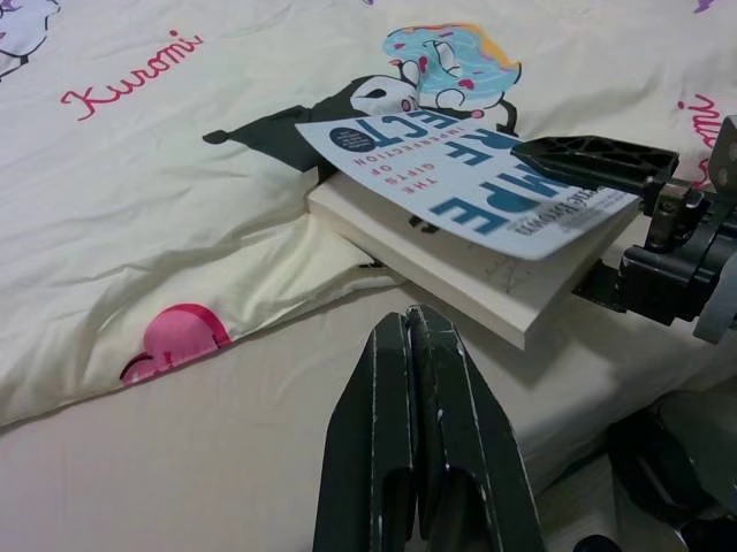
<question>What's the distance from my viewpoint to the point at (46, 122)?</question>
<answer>35.6 cm.</answer>
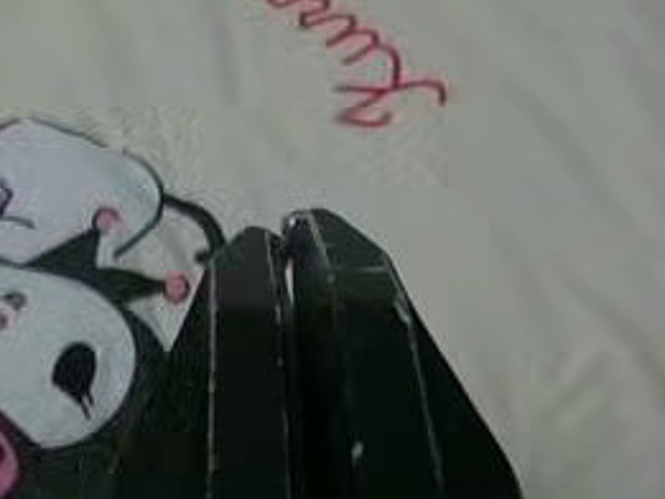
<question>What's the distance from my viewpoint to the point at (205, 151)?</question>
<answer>43.5 cm.</answer>
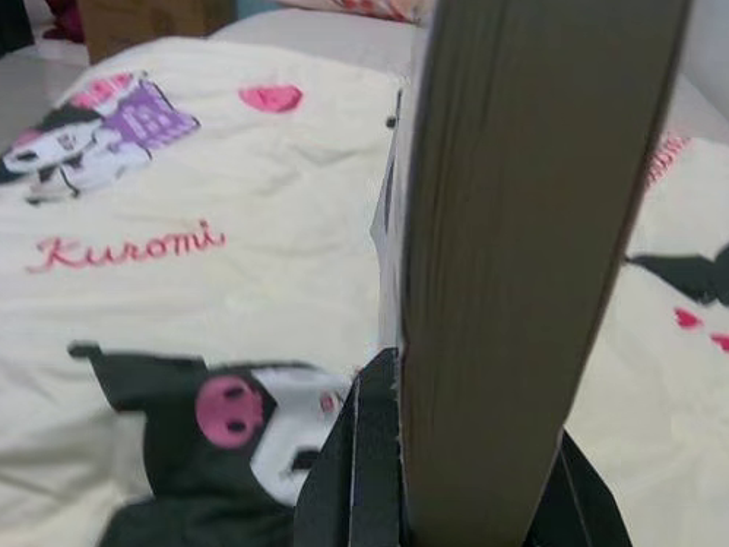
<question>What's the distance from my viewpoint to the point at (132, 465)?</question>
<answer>34.4 cm.</answer>
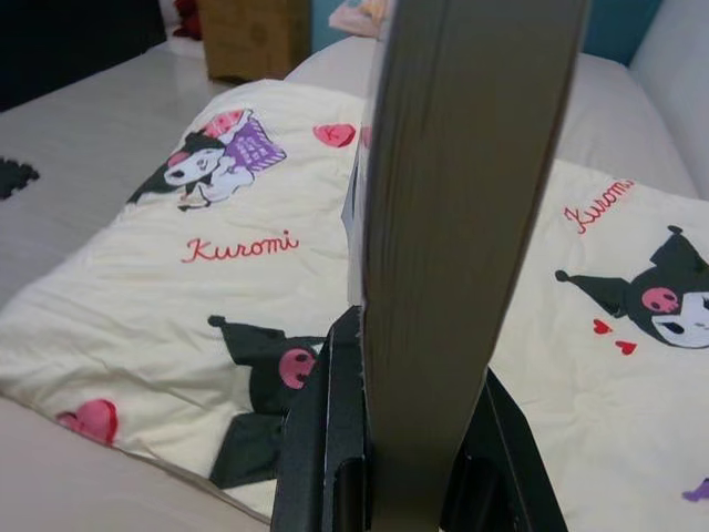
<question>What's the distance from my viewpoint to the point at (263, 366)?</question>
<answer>46.1 cm.</answer>
